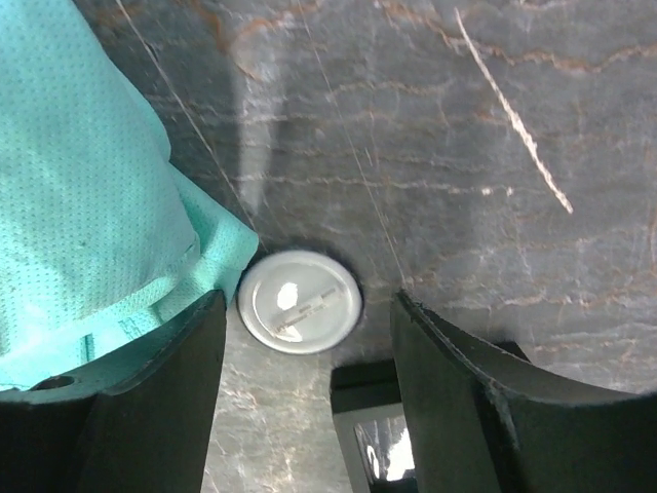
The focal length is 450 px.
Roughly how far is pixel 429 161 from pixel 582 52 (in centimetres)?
4.8

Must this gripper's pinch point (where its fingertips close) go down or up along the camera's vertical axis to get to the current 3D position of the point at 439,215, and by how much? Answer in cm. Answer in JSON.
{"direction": "up", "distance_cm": 2.7}

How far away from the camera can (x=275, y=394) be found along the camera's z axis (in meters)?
0.172

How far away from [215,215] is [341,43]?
60 millimetres

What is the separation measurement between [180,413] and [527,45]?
12.6 cm

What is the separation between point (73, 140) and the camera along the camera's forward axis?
97 mm

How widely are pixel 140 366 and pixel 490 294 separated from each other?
0.376ft

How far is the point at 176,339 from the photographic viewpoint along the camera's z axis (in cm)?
9.8

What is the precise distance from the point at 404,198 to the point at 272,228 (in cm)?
4.3

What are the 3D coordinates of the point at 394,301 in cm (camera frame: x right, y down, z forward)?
(2.1, 1.8, 14.3)

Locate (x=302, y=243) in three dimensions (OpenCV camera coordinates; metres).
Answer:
(-0.009, -0.001, 0.144)

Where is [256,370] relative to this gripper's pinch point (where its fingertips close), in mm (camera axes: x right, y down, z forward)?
(-21, 30, 18)

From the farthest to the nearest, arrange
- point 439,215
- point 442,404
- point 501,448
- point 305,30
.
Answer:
point 439,215
point 305,30
point 442,404
point 501,448

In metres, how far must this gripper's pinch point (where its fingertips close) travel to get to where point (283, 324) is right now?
0.016

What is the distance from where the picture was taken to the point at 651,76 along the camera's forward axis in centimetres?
12.3

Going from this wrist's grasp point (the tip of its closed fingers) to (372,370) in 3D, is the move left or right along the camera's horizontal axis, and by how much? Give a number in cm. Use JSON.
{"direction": "right", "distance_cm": 2.3}

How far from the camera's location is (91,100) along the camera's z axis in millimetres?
98

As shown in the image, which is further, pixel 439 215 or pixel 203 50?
pixel 439 215

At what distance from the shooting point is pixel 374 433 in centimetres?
17.9

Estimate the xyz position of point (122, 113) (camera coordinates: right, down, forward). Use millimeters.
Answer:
(-49, -32, 103)

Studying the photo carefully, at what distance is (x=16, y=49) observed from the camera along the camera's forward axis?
8.7cm

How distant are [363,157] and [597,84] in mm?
66

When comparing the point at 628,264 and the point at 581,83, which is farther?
the point at 628,264

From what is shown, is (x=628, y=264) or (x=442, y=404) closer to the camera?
(x=442, y=404)

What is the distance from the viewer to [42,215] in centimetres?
9.6

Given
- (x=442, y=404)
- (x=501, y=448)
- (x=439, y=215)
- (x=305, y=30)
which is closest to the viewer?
(x=501, y=448)

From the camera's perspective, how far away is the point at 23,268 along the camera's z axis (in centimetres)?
9.7
